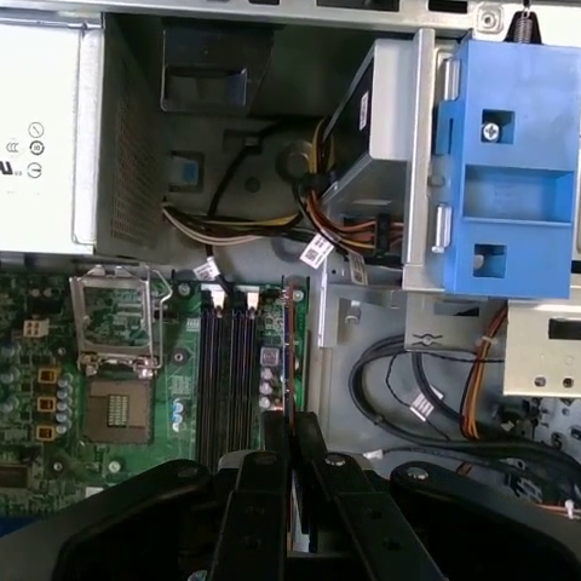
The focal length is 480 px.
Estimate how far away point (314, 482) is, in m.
0.11
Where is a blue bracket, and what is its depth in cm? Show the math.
Pixel: (510, 132)
Opposite edges: (497, 295), (513, 44)
Size in the image = √((513 − 497)² + (295 − 44)²) = 252 px
Actual size ≈ 8.1 cm
Depth = focal length × actual size ÷ size in the image = 480 × 8.1 ÷ 252 = 15.4 cm
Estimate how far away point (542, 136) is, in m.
0.15
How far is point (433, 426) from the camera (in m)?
0.32
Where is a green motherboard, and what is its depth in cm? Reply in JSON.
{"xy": [52, 430], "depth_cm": 30.0}
